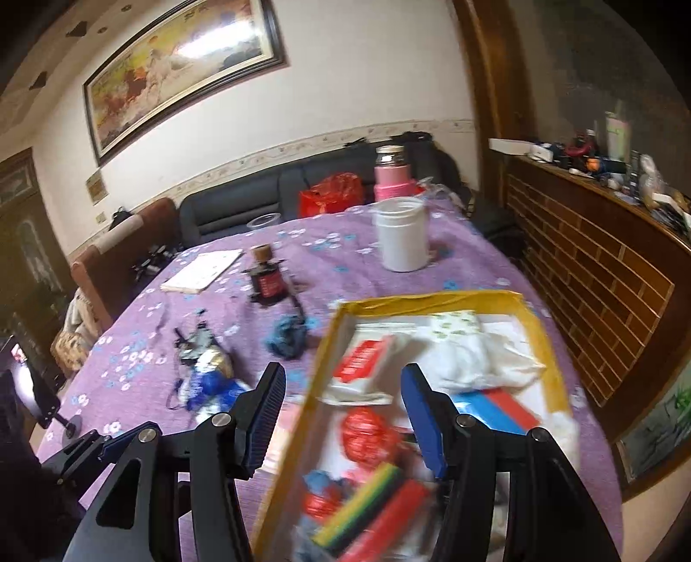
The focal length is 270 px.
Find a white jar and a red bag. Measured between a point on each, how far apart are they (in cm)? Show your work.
White jar: at (399, 217), depth: about 37.4 cm
Red bag: at (339, 192), depth: about 125.3 cm
Difference in the image plane: about 42.4 cm
Depth difference = 125.3 - 37.4 = 87.9 cm
Total distance = sqrt(difference in the image plane^2 + depth difference^2) = sqrt(42.4^2 + 87.9^2) = 97.6 cm
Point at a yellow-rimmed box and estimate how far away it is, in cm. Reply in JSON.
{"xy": [277, 515], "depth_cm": 15.5}
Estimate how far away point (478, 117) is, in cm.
110.8
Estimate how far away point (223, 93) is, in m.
1.26
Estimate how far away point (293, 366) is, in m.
0.31
